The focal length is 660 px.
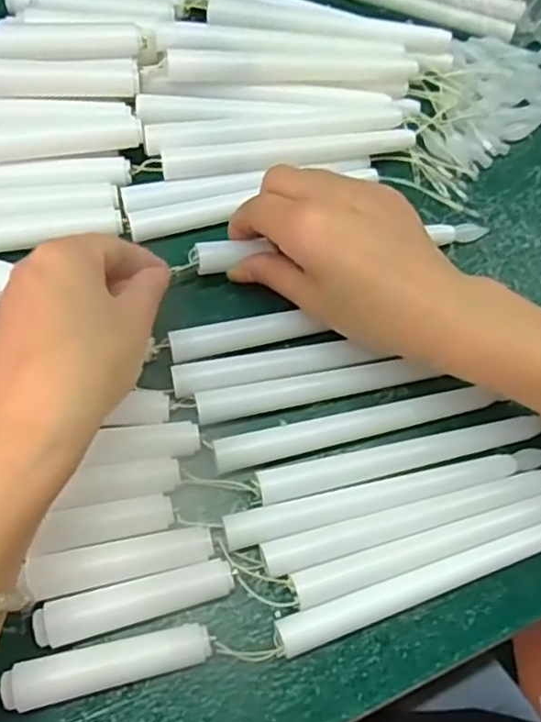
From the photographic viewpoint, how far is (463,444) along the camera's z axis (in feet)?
1.132

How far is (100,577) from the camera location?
0.963 ft

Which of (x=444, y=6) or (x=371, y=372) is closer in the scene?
(x=371, y=372)

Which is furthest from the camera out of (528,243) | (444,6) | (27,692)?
(444,6)

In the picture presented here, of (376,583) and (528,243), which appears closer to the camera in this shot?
(376,583)

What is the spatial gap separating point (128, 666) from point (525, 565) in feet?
0.634

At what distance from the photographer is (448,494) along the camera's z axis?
1.087ft

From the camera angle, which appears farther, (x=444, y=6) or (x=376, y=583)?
(x=444, y=6)

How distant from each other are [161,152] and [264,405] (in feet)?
0.513

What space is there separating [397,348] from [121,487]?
0.479 ft

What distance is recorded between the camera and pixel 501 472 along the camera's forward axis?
0.336 meters

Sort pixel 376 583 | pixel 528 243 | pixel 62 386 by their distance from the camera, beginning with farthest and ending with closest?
pixel 528 243
pixel 376 583
pixel 62 386

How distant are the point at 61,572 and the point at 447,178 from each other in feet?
1.026

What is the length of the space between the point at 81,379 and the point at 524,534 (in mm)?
225

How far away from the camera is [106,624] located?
289 mm

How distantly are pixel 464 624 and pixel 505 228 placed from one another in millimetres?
228

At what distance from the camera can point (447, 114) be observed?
41.9cm

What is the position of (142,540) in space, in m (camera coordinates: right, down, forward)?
(-0.060, 0.084, 0.301)

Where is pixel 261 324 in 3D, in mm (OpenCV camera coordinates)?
(-5, -19, 338)

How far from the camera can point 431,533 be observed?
0.323 m

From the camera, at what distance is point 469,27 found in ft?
1.486

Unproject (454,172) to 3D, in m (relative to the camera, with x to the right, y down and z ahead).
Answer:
(0.112, -0.114, 0.411)

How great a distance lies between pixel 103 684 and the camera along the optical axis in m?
0.278
